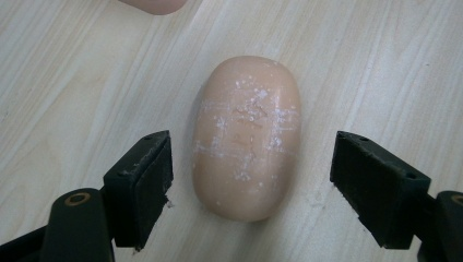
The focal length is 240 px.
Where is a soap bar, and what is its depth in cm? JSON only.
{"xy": [247, 135], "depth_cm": 12.1}
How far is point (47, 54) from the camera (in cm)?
15.9
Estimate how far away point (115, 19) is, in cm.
16.1
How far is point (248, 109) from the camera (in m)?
0.123
